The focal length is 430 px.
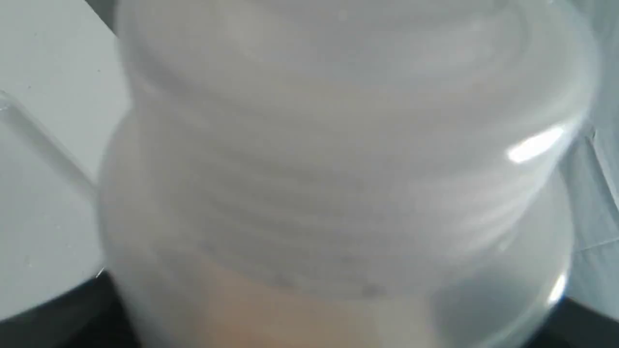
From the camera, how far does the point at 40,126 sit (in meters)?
0.382

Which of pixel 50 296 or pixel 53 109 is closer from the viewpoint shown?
pixel 50 296

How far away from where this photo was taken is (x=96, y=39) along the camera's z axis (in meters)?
0.472

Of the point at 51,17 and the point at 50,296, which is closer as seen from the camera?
the point at 50,296

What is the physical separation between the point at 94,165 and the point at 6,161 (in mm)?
77

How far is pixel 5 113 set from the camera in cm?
36.0

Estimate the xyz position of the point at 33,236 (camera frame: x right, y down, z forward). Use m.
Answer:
(-0.221, 0.058, 0.347)

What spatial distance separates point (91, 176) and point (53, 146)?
4.1 centimetres

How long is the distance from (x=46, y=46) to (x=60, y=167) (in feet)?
0.410

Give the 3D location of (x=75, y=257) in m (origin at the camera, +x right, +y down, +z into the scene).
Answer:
(-0.199, 0.080, 0.370)

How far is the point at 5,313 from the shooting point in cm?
31.2

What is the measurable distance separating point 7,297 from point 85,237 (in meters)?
0.078

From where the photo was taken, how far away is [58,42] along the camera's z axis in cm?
43.0

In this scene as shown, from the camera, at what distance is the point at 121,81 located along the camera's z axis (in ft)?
1.577

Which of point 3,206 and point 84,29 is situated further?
point 84,29

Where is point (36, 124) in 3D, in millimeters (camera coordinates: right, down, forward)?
(-239, -35, 380)

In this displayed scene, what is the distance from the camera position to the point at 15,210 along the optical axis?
342mm

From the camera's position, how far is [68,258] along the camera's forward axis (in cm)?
36.5

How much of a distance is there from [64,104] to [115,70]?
0.084 metres

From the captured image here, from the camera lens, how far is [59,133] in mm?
396

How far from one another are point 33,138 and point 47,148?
13 mm
